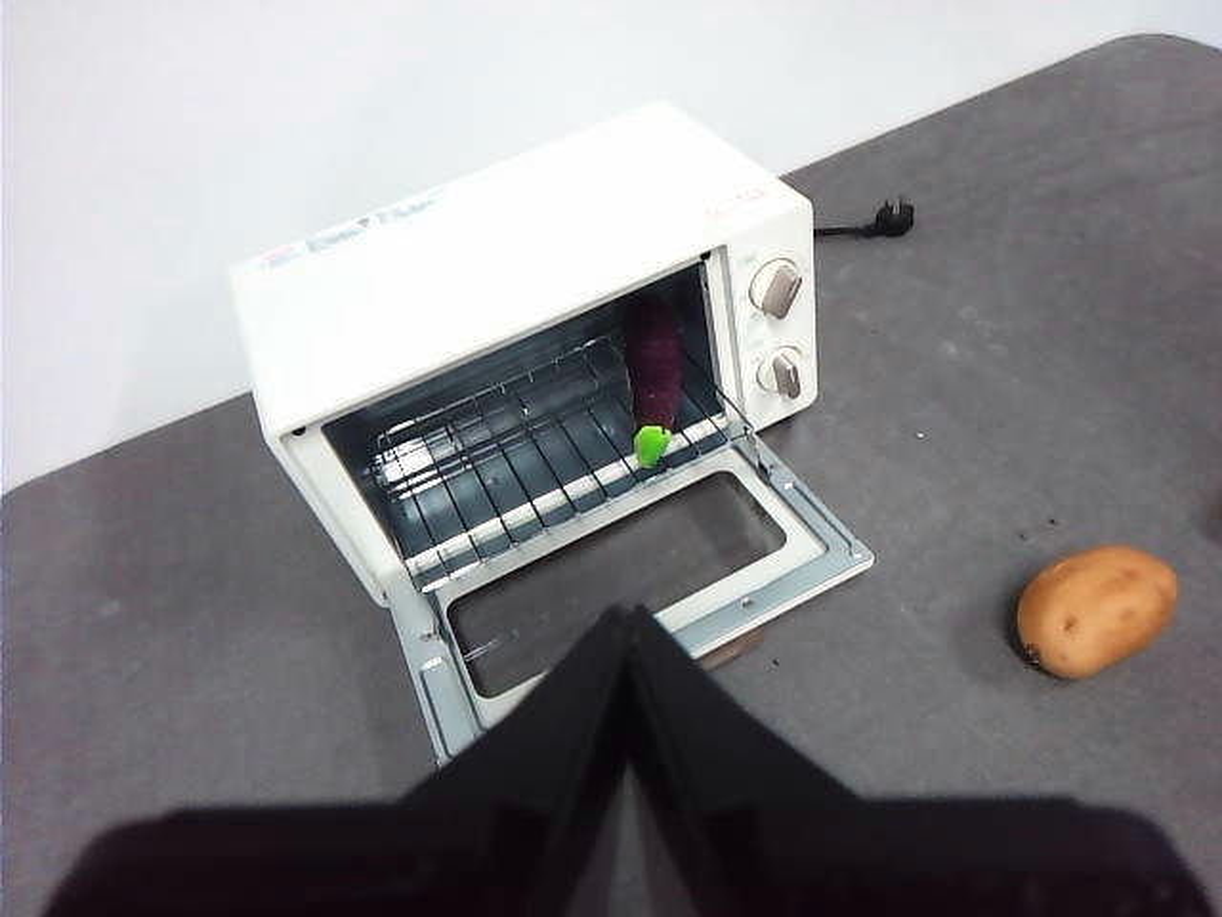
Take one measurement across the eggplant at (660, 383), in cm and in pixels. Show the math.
Real size ~ 3.6 cm
Edge pixels: (631, 383), (682, 383)
Apparent size = 682 - 631 = 51 px
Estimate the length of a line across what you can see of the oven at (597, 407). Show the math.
Real size ~ 35.4 cm
Edge pixels: (322, 520), (813, 320)
Apparent size = sqrt((813 - 322)**2 + (520 - 320)**2) = 530 px
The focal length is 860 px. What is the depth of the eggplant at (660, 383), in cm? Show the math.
Distance = focal length * real size / apparent size = 860 * 3.6 / 51 = 60.7 cm
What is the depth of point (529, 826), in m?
0.067
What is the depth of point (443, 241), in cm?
59.4
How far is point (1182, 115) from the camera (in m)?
0.896
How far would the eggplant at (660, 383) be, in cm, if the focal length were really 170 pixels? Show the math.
Distance = focal length * real size / apparent size = 170 * 3.6 / 51 = 12.0 cm
